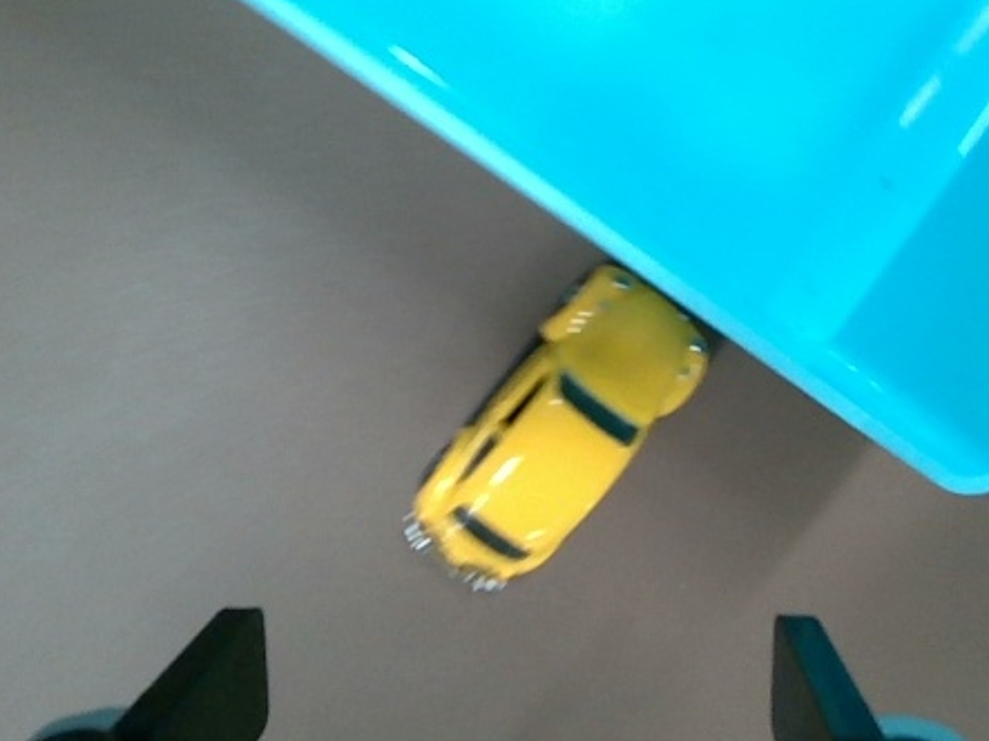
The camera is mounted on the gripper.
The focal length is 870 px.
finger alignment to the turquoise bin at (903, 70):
11.7 cm right and 12.6 cm up.
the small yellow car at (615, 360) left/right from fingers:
2.2 cm right.
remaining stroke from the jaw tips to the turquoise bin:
13.2 cm.
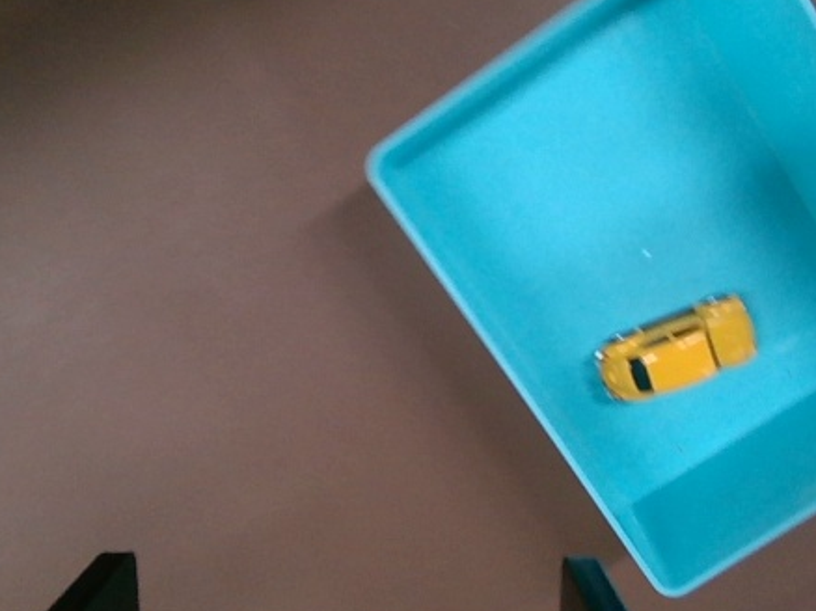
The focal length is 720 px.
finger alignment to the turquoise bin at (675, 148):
19.9 cm right and 13.2 cm up.
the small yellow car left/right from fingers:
19.5 cm right.
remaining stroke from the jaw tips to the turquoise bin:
34.3 cm.
